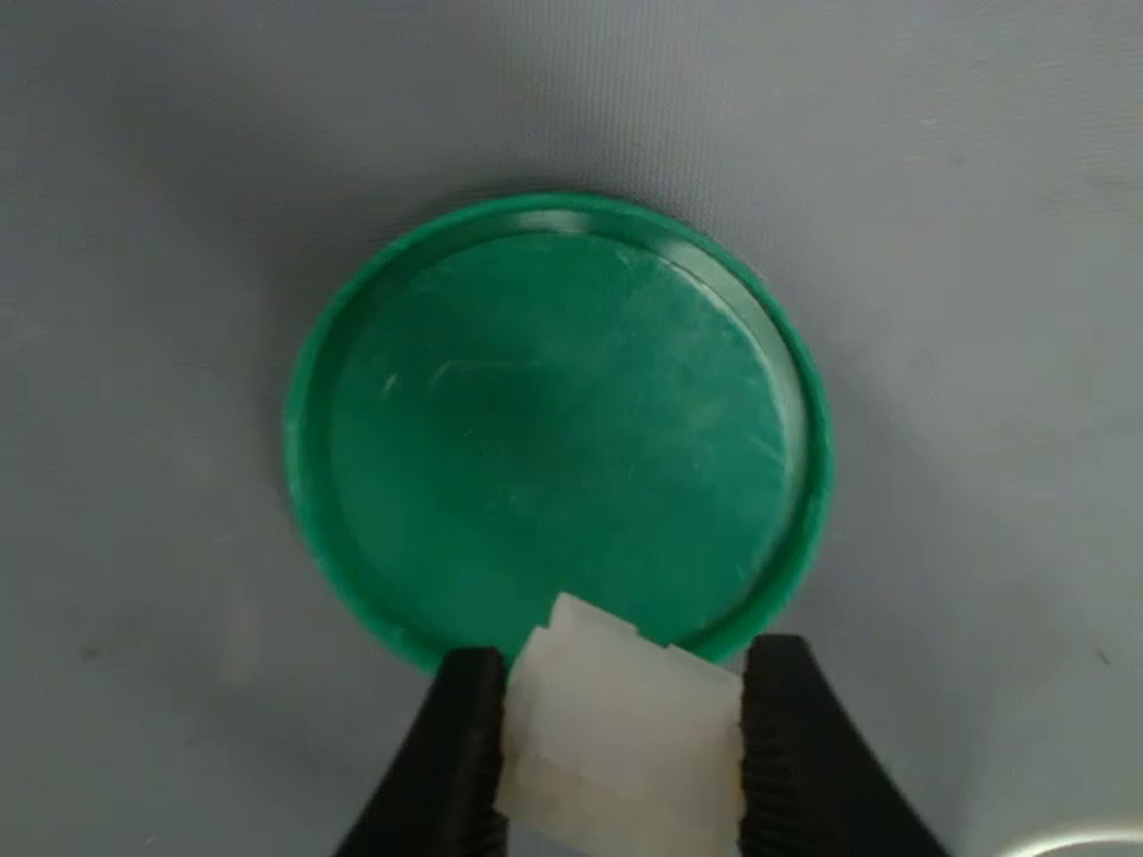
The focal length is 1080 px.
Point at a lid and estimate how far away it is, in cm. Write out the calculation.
Position in the image: (554, 397)
Edges: (286, 438), (825, 418)
Apparent size = sqrt((825 - 286)^2 + (438 - 418)^2) = 539 px
Physical size ≈ 8.2 cm
Depth = focal length * physical size / apparent size = 1080 * 8.2 / 539 = 16.4 cm
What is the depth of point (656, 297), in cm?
15.8
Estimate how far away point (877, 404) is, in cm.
16.1
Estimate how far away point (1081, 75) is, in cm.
14.2
